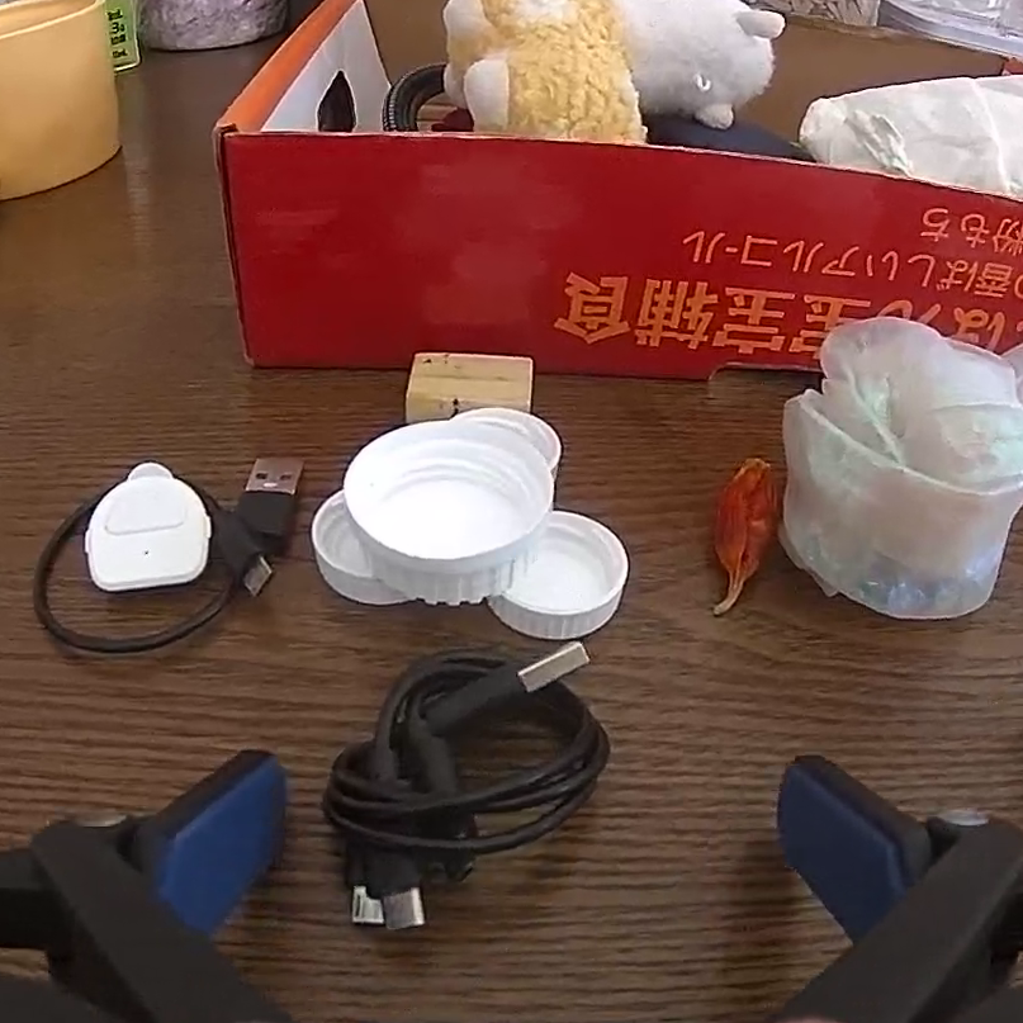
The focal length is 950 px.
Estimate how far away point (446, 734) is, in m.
0.161
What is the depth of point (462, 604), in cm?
19.7
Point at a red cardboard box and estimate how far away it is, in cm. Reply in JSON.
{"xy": [375, 249], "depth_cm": 23.0}
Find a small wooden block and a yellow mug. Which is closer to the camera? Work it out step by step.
Small wooden block: at (446, 386), depth ≈ 23.5 cm
Yellow mug: at (17, 94), depth ≈ 32.0 cm
Depths: 23.5 < 32.0
Answer: small wooden block
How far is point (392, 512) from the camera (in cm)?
17.9
